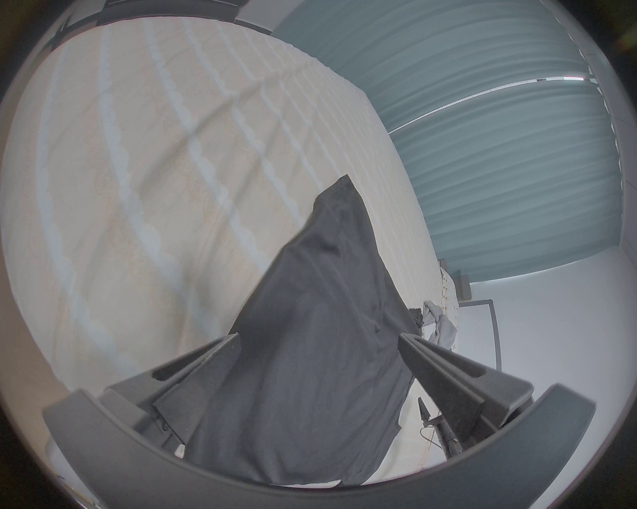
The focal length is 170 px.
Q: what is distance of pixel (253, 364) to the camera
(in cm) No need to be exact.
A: roughly 13 centimeters
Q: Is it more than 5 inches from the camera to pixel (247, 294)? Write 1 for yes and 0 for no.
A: 1
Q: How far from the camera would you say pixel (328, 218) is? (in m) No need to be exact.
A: roughly 0.24 meters
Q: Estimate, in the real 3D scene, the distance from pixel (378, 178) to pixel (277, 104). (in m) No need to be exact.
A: roughly 0.37 meters
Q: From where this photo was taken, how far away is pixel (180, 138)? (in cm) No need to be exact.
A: roughly 12 centimeters
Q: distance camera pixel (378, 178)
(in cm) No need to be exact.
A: roughly 49 centimeters
